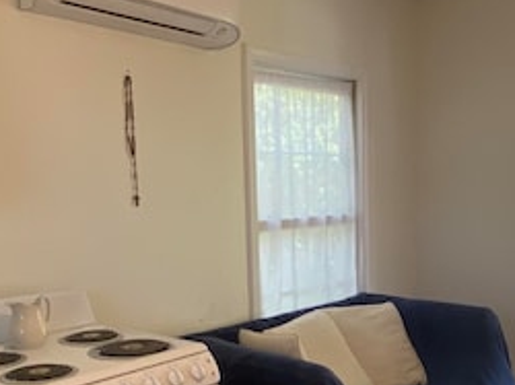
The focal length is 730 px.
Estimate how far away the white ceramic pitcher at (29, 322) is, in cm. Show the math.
Endpoints: (29, 298), (29, 348)
Real size ≈ 15.1 cm
Size in pixels = 348 − 298 = 50 px
Depth = focal length × real size / size in pixels = 730 × 15.1 / 50 = 220.5 cm
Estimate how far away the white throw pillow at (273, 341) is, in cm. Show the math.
Endpoints: (238, 334), (299, 346)
Real size ≈ 24.2 cm
Size in pixels = √((299 − 238)² + (346 − 334)²) = 62 px
Depth = focal length × real size / size in pixels = 730 × 24.2 / 62 = 284.9 cm
